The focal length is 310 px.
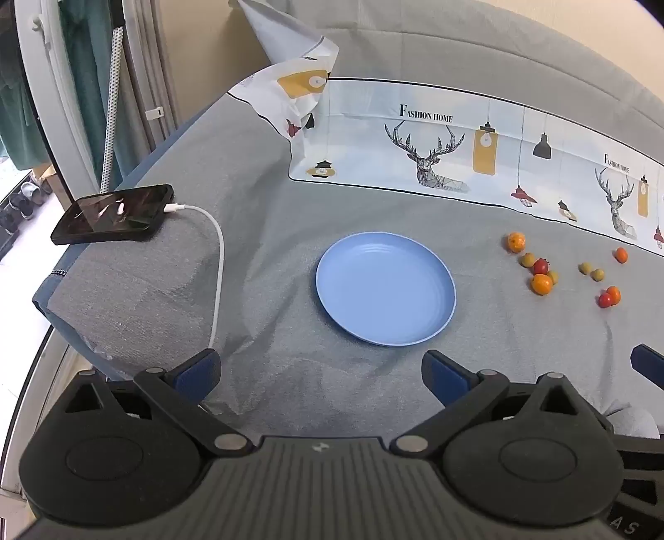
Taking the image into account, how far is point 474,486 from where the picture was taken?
4.3 cm

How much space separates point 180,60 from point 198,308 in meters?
0.926

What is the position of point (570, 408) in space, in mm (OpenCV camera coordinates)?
(74, 39, 64)

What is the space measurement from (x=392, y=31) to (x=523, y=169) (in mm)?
454

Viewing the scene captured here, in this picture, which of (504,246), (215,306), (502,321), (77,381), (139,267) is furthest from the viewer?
(504,246)

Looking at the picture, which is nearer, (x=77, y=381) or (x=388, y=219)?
(x=77, y=381)

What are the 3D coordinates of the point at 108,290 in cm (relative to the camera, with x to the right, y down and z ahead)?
(-19.8, 1.1, 23.4)

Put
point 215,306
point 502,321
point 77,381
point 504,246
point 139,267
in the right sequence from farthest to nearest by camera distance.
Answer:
point 504,246 > point 502,321 > point 215,306 > point 139,267 > point 77,381

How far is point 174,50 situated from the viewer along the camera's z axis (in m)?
0.712

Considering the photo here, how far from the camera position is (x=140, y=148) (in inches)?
28.69

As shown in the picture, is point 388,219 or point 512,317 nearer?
point 512,317

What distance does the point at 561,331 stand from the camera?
1.266 feet

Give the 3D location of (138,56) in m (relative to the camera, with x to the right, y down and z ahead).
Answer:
(-0.460, -0.550, 0.512)

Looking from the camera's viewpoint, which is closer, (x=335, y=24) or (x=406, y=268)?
(x=406, y=268)

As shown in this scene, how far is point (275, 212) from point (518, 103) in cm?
62.3

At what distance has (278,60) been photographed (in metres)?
0.547

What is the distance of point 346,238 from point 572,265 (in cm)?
47.6

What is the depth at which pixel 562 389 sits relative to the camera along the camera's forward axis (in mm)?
71

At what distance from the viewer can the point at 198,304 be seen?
0.301 meters

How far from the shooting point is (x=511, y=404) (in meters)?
0.078

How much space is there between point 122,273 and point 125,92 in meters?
0.685

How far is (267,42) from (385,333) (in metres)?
0.648

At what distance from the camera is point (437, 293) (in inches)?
16.78
